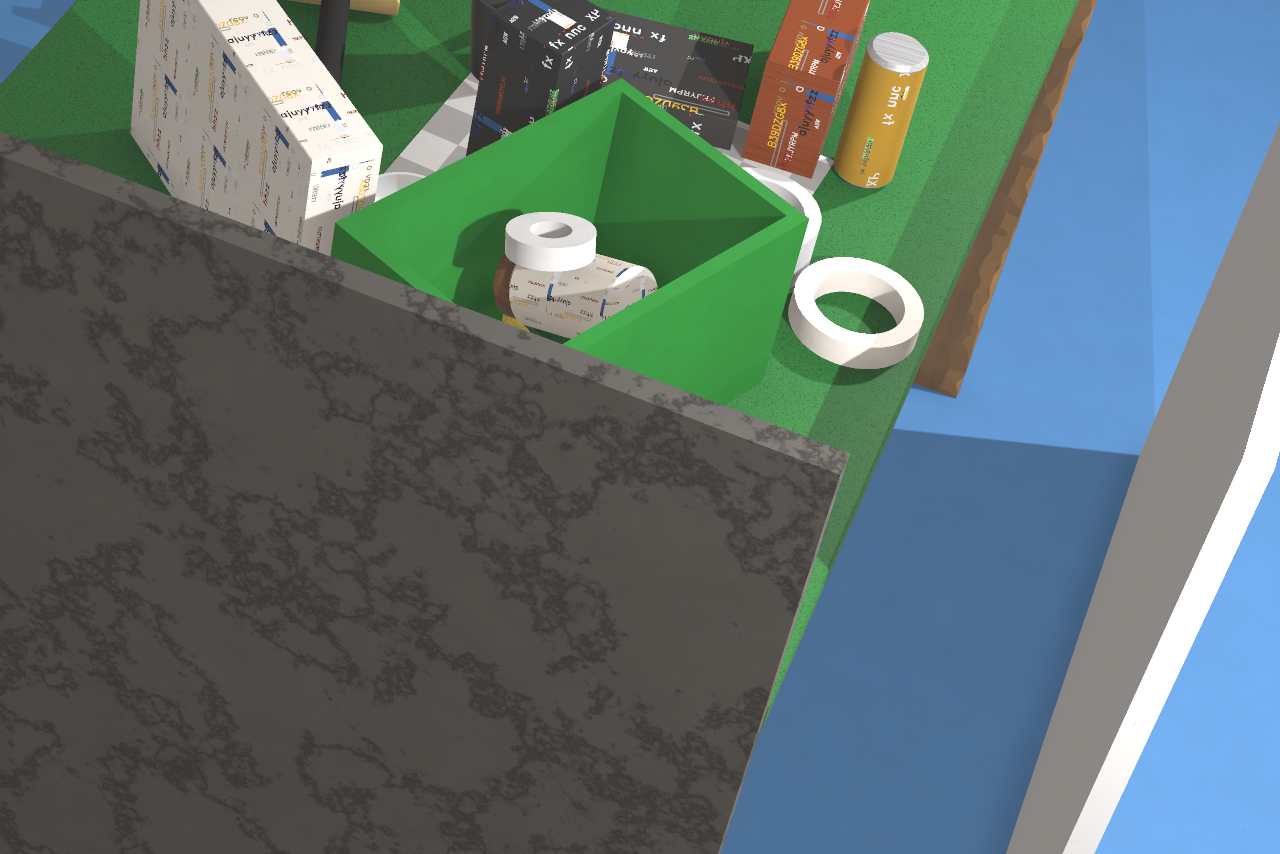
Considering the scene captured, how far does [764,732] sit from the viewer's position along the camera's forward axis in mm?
2984

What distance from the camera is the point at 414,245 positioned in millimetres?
2194

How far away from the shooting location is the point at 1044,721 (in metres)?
3.062

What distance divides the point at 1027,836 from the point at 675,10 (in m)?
0.808

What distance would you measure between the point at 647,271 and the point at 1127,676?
46.2 cm

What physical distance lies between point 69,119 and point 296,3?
0.262 metres

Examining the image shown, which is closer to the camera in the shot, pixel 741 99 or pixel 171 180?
pixel 171 180

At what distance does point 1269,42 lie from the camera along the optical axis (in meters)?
4.023

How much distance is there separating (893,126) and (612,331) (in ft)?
1.609

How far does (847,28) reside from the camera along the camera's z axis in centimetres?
250.6

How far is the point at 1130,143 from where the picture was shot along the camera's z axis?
3.803 m

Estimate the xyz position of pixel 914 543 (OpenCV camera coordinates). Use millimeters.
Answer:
(300, 127, 3214)

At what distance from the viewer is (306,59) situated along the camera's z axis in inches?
86.03

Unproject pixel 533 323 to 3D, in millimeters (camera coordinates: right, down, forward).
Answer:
(-81, -78, 2230)

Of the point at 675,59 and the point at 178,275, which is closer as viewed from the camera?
the point at 178,275

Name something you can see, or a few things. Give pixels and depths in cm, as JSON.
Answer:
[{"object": "can", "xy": [880, 110], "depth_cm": 246.5}]

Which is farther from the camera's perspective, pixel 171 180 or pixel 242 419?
pixel 171 180

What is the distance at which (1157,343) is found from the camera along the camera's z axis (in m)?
3.528
